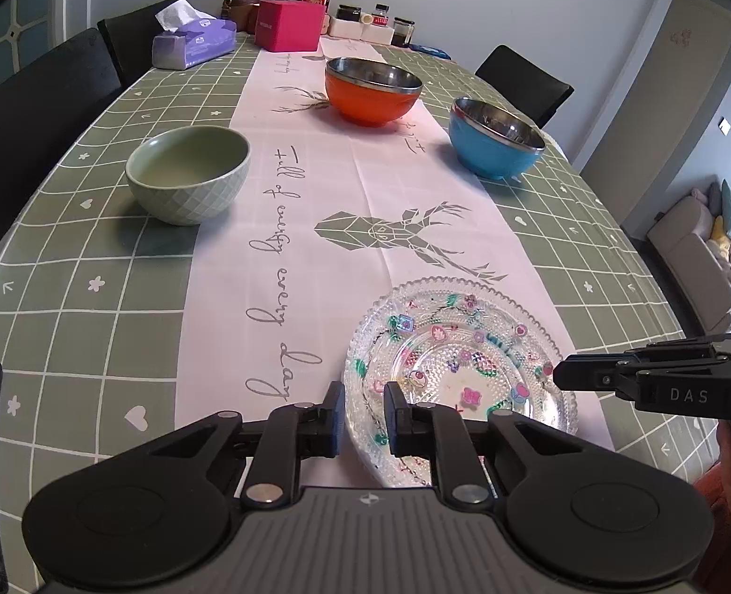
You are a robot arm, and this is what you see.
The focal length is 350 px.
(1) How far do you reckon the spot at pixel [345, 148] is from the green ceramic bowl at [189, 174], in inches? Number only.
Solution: 7.0
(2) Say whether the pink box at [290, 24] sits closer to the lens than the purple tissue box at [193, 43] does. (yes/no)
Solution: No
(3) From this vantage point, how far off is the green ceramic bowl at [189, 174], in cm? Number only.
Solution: 26.3
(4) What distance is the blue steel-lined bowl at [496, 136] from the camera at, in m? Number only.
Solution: 0.336
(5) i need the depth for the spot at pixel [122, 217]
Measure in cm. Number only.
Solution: 23.7
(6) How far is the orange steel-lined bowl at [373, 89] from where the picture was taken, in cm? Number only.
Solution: 35.3
